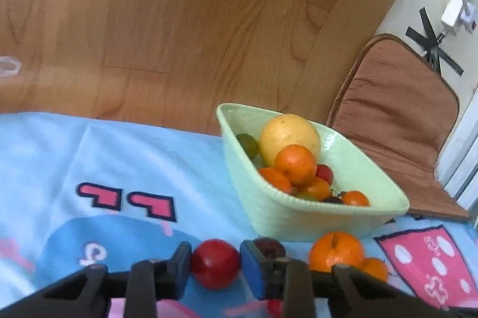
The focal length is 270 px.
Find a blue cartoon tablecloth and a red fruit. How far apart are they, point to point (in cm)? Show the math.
Blue cartoon tablecloth: pixel (14, 197), depth ≈ 16.0 cm
Red fruit: pixel (215, 264), depth ≈ 14.3 cm
Offset across the image ≈ 15.6 cm
Depth offset = 16.0 - 14.3 = 1.7 cm
Distance = √(offset across the image² + depth offset²) = √(15.6² + 1.7²) = 15.7 cm
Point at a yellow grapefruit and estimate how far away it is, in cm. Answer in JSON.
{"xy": [289, 141], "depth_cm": 24.8}
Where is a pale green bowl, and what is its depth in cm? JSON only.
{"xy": [304, 219], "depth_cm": 17.8}
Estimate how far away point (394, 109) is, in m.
0.385
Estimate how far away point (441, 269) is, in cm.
23.1
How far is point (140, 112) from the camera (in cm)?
32.0
